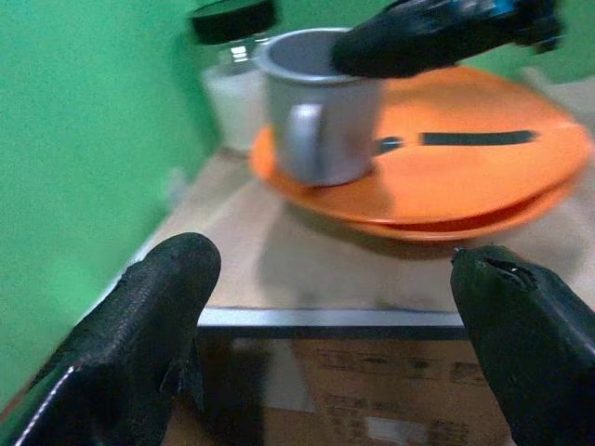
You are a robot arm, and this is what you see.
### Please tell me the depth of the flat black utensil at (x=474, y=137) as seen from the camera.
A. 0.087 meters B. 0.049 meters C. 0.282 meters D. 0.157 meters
C. 0.282 meters

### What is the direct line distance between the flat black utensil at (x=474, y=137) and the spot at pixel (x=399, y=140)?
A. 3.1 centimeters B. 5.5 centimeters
B. 5.5 centimeters

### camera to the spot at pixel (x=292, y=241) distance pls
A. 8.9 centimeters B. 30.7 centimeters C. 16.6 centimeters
B. 30.7 centimeters

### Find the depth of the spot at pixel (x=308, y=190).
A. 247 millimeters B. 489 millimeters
A. 247 millimeters

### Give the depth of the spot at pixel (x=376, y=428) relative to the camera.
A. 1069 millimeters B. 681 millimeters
B. 681 millimeters

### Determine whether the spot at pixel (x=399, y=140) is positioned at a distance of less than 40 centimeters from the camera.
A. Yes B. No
A. Yes

